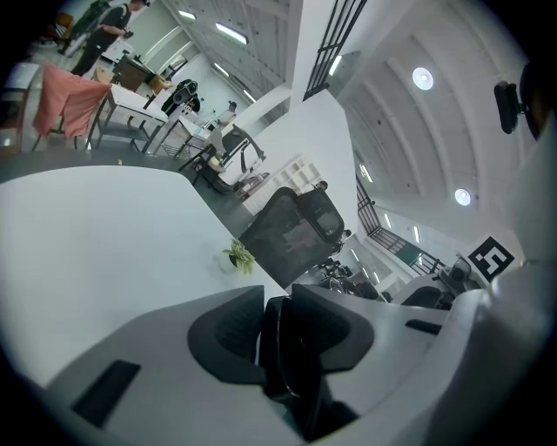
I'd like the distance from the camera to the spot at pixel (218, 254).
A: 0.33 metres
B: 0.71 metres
A: 0.33 metres
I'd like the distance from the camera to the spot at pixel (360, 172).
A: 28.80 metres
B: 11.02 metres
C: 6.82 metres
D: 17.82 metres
C: 6.82 metres
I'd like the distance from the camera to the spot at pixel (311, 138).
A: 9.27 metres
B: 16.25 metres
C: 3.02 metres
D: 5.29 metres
C: 3.02 metres
